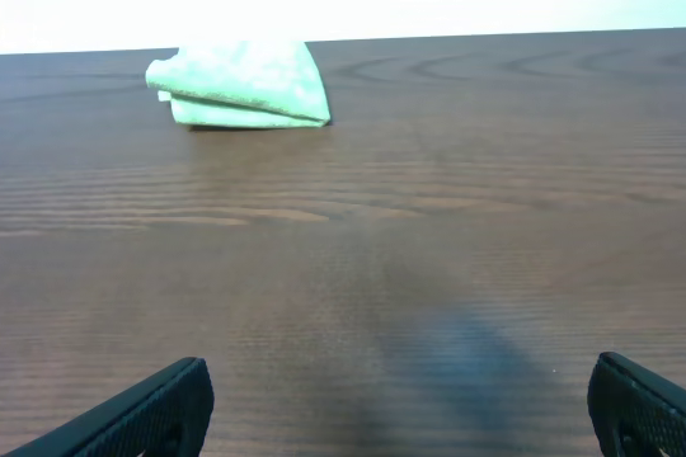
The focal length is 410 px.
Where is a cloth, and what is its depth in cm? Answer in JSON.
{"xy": [244, 83], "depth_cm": 37.4}
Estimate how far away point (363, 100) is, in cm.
44.8
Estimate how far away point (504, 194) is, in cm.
33.6
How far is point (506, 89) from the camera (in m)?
0.459
